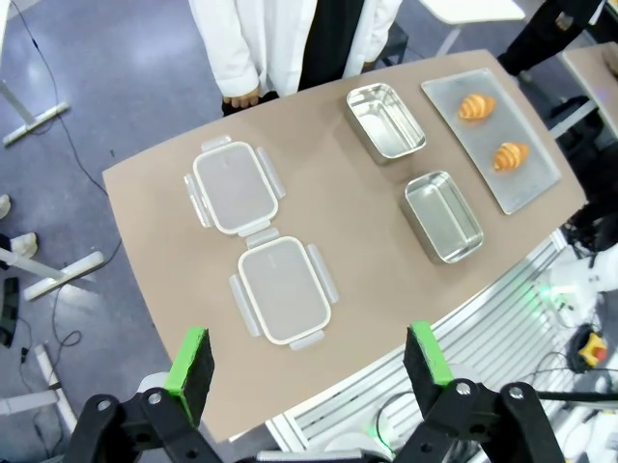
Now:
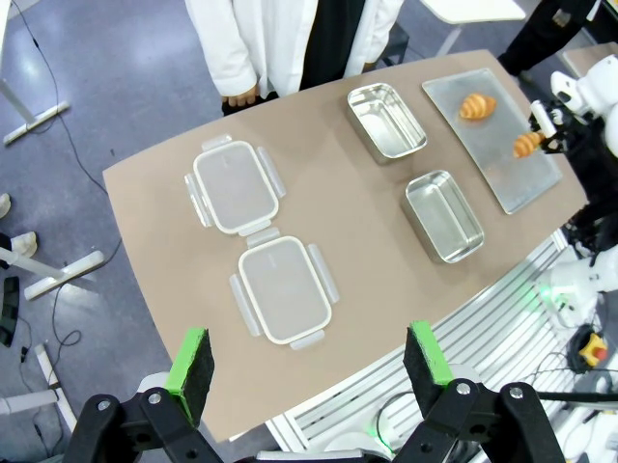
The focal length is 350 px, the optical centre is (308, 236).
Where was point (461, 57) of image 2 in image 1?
[460, 57]
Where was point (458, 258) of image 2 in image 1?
[457, 259]
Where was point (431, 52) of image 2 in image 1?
[430, 52]
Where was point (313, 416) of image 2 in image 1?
[312, 416]
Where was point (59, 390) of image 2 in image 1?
[59, 390]
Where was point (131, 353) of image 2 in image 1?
[131, 353]
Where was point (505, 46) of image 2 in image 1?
[505, 47]
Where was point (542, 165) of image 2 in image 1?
[540, 165]
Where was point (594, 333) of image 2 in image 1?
[593, 332]
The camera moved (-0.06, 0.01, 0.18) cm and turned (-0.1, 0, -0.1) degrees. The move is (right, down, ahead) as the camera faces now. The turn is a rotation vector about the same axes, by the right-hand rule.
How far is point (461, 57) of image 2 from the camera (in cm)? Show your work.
In image 1: (460, 57)
Lens distortion: too large to triangulate
Depth by eye ≈ 91.5 cm
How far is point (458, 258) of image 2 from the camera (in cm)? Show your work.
In image 1: (457, 259)
Lens distortion: too large to triangulate
Depth by eye ≈ 65.6 cm
